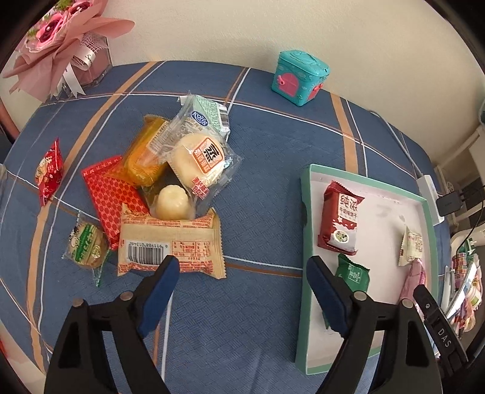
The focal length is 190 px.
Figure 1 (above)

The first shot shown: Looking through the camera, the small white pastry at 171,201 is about 156 mm away.
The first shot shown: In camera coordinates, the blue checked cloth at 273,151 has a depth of 231 mm.
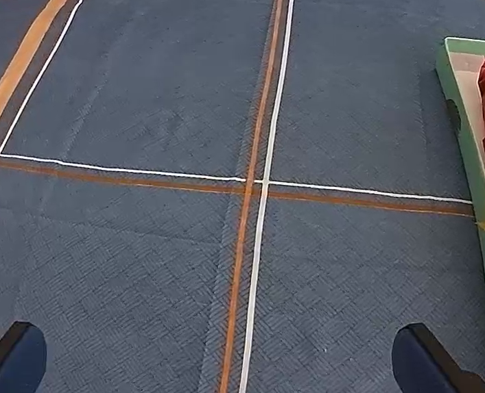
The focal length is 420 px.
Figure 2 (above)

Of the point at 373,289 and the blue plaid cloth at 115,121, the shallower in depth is the point at 373,289.
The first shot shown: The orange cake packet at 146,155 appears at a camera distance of 162 mm.
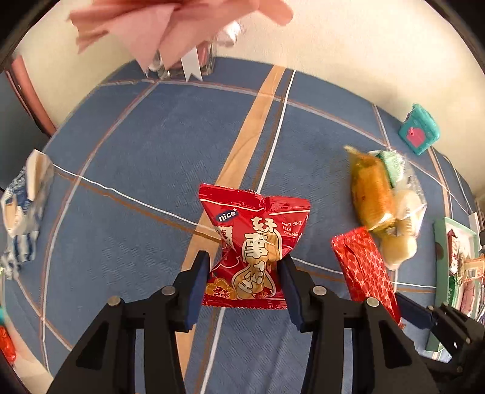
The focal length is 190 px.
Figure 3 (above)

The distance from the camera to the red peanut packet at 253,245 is 98 mm.
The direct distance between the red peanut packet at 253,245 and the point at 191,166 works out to 130 mm.
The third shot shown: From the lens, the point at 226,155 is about 201 mm away.
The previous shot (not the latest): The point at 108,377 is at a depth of 197 mm.
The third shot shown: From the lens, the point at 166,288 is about 80 mm away.
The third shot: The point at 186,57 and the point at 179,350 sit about 361 mm from each other.
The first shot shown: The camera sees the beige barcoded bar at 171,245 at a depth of 138 mm.
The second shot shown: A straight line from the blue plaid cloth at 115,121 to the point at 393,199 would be 188 mm long.
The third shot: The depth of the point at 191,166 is 193 mm.
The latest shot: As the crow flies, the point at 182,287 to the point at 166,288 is 8 mm.
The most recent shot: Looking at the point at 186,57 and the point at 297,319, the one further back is the point at 186,57.
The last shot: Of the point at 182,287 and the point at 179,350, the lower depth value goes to the point at 182,287.
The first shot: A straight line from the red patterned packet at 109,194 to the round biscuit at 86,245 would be 62 mm long.
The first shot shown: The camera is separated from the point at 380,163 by 262 mm.
